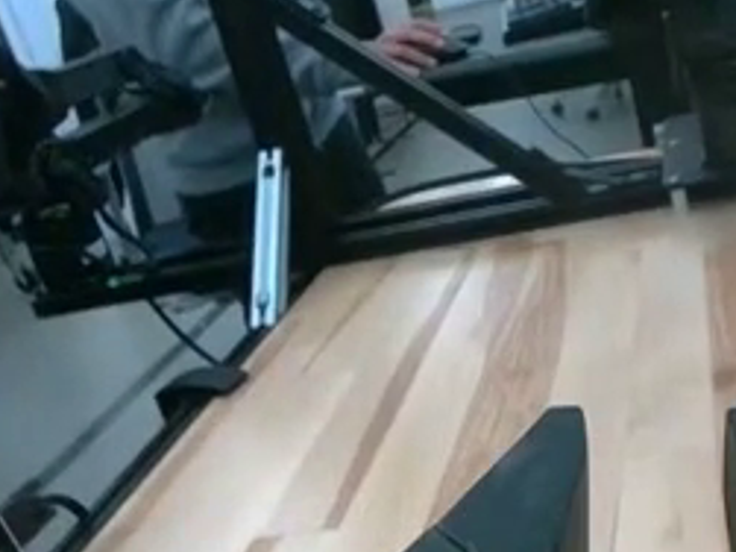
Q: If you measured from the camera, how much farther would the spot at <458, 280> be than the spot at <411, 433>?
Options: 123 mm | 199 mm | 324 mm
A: 199 mm
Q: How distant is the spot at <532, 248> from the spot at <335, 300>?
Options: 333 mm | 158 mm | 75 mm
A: 158 mm
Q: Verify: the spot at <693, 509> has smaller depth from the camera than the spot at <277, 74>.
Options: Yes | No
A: Yes
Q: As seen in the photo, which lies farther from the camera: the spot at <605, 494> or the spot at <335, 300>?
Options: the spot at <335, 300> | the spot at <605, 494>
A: the spot at <335, 300>
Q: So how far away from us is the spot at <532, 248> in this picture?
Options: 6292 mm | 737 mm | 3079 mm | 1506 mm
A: 737 mm
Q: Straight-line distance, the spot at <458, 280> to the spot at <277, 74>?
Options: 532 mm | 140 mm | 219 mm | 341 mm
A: 219 mm
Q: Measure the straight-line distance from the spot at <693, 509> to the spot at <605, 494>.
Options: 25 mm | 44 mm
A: 44 mm
